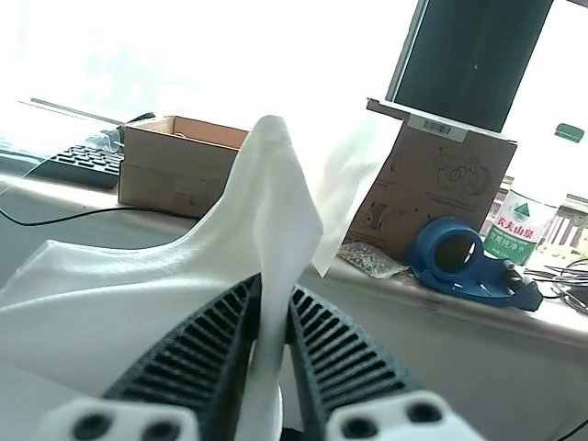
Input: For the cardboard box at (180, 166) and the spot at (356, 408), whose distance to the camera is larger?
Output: The cardboard box at (180, 166).
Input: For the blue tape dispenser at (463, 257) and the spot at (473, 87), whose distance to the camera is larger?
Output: The spot at (473, 87).
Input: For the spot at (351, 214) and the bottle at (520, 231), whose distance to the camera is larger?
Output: The bottle at (520, 231).
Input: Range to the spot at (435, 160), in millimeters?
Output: It's 455 millimeters away.
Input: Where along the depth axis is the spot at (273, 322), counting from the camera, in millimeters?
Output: Roughly 130 millimeters from the viewpoint.
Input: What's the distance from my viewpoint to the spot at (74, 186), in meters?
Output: The camera is 0.468 meters from the spot at (74, 186).
